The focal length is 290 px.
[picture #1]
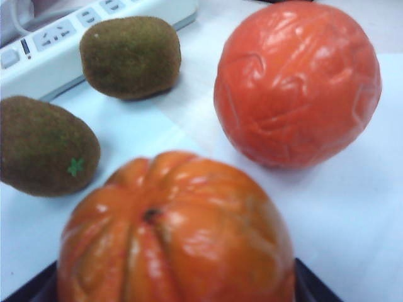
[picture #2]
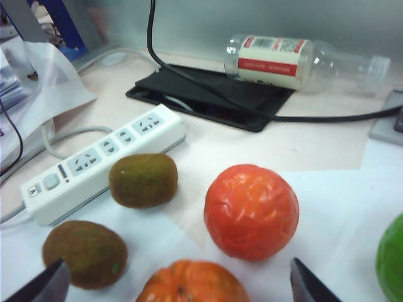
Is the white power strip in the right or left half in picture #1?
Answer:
left
